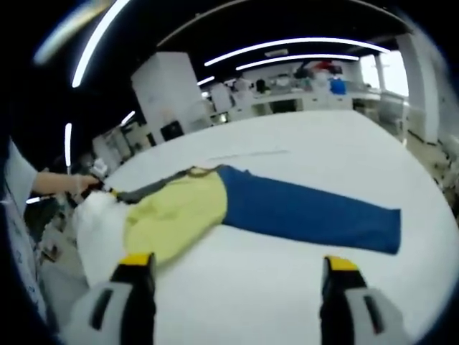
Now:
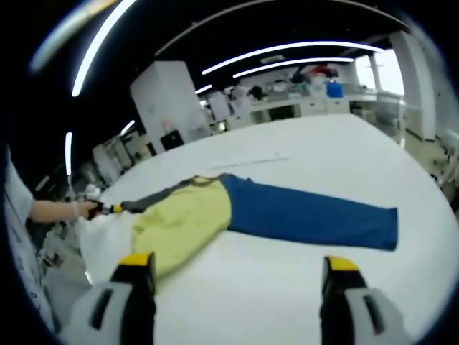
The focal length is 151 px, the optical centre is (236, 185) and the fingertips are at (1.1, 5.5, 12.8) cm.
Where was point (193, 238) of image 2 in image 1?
[187, 231]
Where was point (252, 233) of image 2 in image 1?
[248, 229]
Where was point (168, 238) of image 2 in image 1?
[162, 230]
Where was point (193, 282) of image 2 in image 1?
[187, 277]
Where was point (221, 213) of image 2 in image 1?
[217, 206]
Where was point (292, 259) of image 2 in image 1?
[289, 258]
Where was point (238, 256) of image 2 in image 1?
[233, 252]
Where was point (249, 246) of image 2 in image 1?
[245, 242]
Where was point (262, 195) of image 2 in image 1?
[260, 188]
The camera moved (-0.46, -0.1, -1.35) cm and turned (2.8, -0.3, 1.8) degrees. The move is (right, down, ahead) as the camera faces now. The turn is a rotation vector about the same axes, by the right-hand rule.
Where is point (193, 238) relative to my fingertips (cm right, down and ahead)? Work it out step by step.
In image 1: (187, 231)
Lens distortion: small
Without the rotation = (187, 231) rotated by (-2.8, 0.3, -1.8) degrees = (189, 241)
Parallax in x = 189 − 193 = -4 px, too small to triangulate
Depth by eye ≈ 26.5 cm
Right of the camera ≈ -8.0 cm
Down from the camera ≈ 10.0 cm
Offset = (right, down, depth) − fingertips = (-8.0, 10.0, 26.5) − (1.1, 5.5, 12.8) = (-9.1, 4.5, 13.7) cm
Between the fingers? no
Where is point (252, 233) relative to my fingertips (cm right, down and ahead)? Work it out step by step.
In image 1: (248, 229)
Lens distortion: small
Without the rotation = (248, 229) rotated by (-2.8, 0.3, -1.8) degrees = (251, 237)
Parallax in y = 237 − 233 = 4 px, too small to triangulate
Depth by eye ≈ 24.6 cm
Right of the camera ≈ 2.8 cm
Down from the camera ≈ 8.3 cm
Offset = (right, down, depth) − fingertips = (2.8, 8.3, 24.6) − (1.1, 5.5, 12.8) = (1.7, 2.8, 11.8) cm
Between the fingers? no
